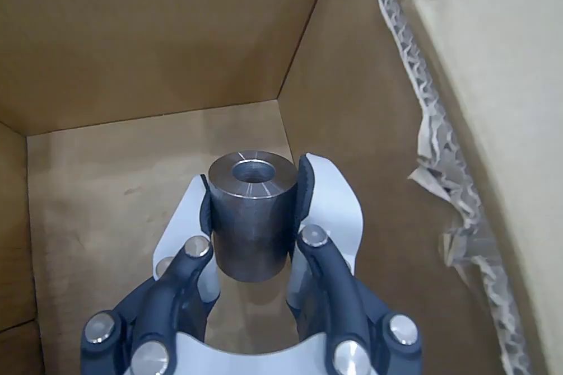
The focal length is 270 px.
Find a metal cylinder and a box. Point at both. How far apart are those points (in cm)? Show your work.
Metal cylinder: at (252, 186), depth ≈ 10.3 cm
Box: at (108, 34), depth ≈ 14.8 cm
Gap across the image ≈ 11.6 cm
Depth gap = 14.8 - 10.3 = 4.5 cm
Straight-line distance = √(gap across the image² + depth gap²) = √(11.6² + 4.5²) = 12.4 cm
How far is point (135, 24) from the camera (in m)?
0.147
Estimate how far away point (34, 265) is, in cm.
19.0
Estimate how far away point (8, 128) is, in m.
0.198
